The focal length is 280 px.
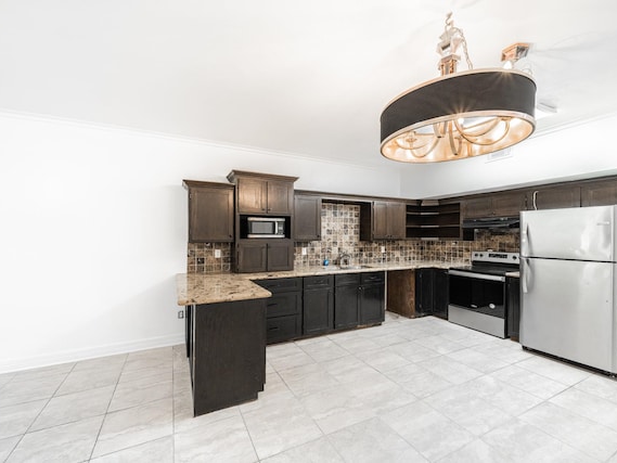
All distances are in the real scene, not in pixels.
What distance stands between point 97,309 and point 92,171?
5.38 ft

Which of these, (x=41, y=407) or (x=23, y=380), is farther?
(x=23, y=380)

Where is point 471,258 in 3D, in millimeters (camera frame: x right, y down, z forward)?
(2769, 464, 4863)

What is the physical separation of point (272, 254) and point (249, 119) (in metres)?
1.77

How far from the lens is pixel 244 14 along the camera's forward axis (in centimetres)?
168

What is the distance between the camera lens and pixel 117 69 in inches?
88.0

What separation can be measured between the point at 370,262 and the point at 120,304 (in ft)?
13.0

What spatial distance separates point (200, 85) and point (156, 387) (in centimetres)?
282

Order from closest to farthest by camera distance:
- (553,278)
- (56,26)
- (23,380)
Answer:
(56,26)
(23,380)
(553,278)

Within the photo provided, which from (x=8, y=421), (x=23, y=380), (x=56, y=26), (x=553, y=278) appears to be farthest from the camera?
(x=553, y=278)

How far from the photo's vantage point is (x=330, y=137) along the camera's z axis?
383 cm

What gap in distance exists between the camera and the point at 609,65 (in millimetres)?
2218

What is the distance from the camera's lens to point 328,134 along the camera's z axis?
12.3ft

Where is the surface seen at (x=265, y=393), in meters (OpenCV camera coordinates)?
(-0.40, 1.47, 2.56)

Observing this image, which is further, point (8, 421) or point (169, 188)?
point (169, 188)

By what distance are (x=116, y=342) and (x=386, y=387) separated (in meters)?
3.15

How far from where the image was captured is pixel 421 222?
224 inches

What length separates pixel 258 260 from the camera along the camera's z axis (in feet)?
12.6

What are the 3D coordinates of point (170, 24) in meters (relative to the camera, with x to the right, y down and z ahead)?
(-0.87, -1.31, 1.76)

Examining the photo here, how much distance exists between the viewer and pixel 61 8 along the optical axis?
1618 mm

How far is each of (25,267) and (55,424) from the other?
1.83 meters

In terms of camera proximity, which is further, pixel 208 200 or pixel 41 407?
pixel 208 200

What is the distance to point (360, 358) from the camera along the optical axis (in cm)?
330
